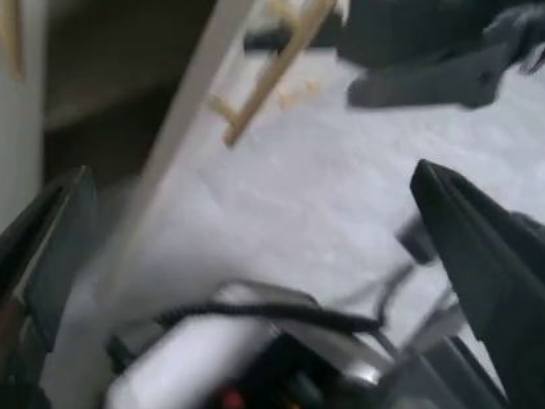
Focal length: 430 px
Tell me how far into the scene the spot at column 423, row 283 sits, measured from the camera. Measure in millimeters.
Around 1192 millimeters.
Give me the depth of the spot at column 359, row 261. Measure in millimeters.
About 1123 millimeters.
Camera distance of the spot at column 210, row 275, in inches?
The depth is 35.5 inches.
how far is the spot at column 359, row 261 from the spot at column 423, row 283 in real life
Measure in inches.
Estimated: 8.0 inches.
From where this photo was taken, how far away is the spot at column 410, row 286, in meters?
Its depth is about 1.171 meters.
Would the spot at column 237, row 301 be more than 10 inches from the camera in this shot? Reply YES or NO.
YES.
